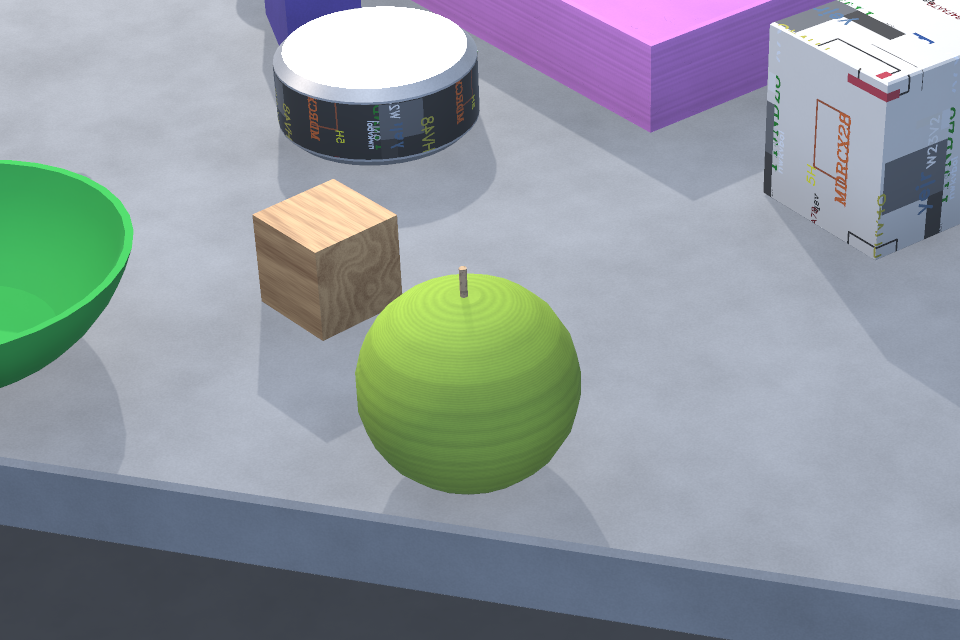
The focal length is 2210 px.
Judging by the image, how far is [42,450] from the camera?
74.4 centimetres

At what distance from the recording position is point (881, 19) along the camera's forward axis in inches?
32.62

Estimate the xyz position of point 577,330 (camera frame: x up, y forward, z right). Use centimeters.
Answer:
(-0.4, 79.4, 3.5)

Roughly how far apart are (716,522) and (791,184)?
7.81 inches

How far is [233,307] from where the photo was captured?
0.815 metres

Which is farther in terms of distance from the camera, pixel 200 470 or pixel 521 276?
pixel 521 276

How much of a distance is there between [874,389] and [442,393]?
16.8cm

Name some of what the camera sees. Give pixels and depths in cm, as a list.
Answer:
- cube (328, 258): 77.9 cm

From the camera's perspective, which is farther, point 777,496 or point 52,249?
point 52,249

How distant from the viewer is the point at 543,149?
908mm

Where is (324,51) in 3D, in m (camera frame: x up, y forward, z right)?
(0.111, 0.912, -0.064)

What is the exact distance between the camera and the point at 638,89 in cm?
91.2

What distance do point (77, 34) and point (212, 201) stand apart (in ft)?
0.579

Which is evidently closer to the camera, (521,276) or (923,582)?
(923,582)

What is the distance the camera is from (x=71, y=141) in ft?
3.046

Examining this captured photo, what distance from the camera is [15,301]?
0.816 meters

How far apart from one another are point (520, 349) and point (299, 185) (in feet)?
0.771

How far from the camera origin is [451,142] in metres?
0.906
